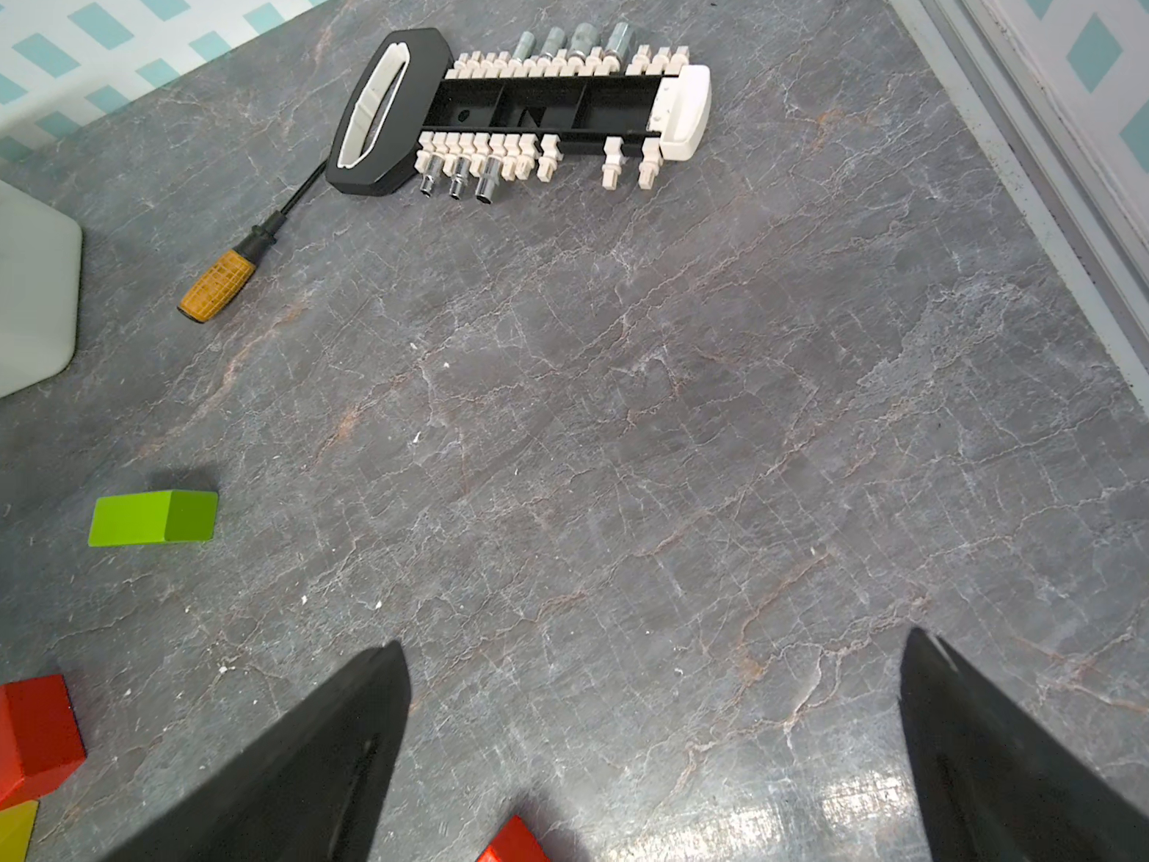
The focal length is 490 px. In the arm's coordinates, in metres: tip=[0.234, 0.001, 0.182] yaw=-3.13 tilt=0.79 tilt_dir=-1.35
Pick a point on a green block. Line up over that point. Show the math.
Green block: pixel (153, 518)
Going straight down, the gripper lands at: (706, 617)
Error right in the picture ≈ -0.336 m
Error up in the picture ≈ 0.048 m
Picture right, in the arm's axes = (cos(yaw), sin(yaw)) = (cos(-3.13), sin(-3.13)) = (-1.000, -0.012)
Picture up, in the arm's axes = (-sin(yaw), cos(yaw)) = (0.012, -1.000)
Move = error right * picture right + error up * picture up = -0.336 * (-1.000, -0.012) + 0.048 * (0.012, -1.000) = (0.337, -0.044) m
New position = tip + move = (0.234, 0.001) + (0.337, -0.044) = (0.571, -0.043) m
Length of the move = sqrt(0.337^2 + (-0.044)^2) = 0.340 m
Already lined up (within 0.02 m)? 0.340 >= 0.02, so no
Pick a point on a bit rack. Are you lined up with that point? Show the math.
Bit rack: pixel (524, 110)
Going straight down, the gripper lands at: (706, 617)
Error right in the picture ≈ -0.110 m
Error up in the picture ≈ 0.297 m
Picture right, in the arm's axes = (cos(yaw), sin(yaw)) = (cos(-3.13), sin(-3.13)) = (-1.000, -0.012)
Picture up, in the arm's axes = (-sin(yaw), cos(yaw)) = (0.012, -1.000)
Move = error right * picture right + error up * picture up = -0.110 * (-1.000, -0.012) + 0.297 * (0.012, -1.000) = (0.114, -0.296) m
New position = tip + move = (0.234, 0.001) + (0.114, -0.296) = (0.348, -0.295) m
Length of the move = sqrt(0.114^2 + (-0.296)^2) = 0.317 m
Lined up (within 0.02 m)? 0.317 >= 0.02, so no
